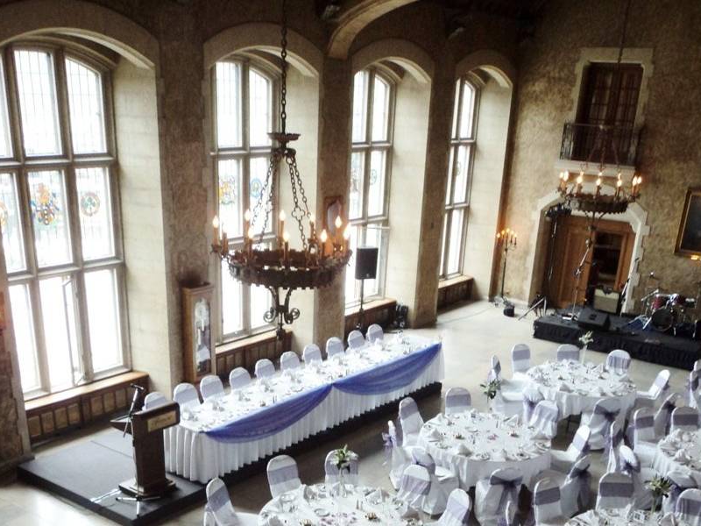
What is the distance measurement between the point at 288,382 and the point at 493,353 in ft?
17.6

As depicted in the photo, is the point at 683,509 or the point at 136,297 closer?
the point at 683,509

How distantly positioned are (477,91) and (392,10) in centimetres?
514

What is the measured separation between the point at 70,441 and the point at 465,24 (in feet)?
32.9

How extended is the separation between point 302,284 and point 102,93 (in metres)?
5.45

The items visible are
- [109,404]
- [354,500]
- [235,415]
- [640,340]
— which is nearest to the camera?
[354,500]

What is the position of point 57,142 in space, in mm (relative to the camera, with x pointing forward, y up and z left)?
(8646, 1576, 3834)

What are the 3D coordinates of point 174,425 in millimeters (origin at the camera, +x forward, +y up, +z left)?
(7487, -1841, 1989)

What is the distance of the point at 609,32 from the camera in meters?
13.9

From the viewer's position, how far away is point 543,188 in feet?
50.4

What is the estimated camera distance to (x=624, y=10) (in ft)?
44.1

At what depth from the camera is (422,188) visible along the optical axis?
44.2ft

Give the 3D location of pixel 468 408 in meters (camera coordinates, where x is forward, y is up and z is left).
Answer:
(8.49, -1.86, -1.51)

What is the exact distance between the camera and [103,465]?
8140 mm

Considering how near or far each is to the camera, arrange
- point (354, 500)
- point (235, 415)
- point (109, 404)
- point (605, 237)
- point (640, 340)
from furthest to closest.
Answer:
1. point (605, 237)
2. point (640, 340)
3. point (109, 404)
4. point (235, 415)
5. point (354, 500)

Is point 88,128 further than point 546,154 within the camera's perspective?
No

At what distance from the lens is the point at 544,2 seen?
1443 cm

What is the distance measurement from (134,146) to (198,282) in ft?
6.97

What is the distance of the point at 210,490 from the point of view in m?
6.09

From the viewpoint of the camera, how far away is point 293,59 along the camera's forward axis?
1026 cm

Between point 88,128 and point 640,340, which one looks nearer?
point 88,128

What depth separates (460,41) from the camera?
1337 centimetres

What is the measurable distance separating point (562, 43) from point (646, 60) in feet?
6.04
